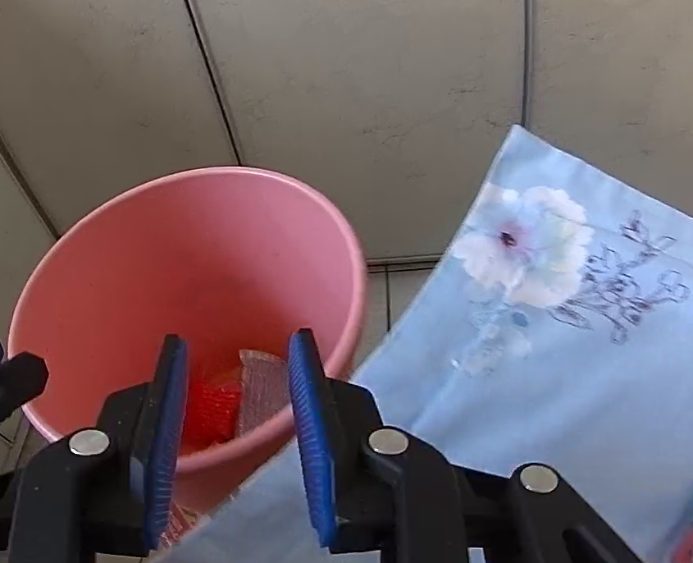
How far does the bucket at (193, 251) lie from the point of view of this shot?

Approx. 38.9 centimetres

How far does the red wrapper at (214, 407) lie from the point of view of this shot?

Approx. 41.0 centimetres

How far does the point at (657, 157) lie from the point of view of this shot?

Approx. 66.4 centimetres

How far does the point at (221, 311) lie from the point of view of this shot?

Approx. 43.4 centimetres

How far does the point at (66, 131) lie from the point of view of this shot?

Approx. 62.6 centimetres

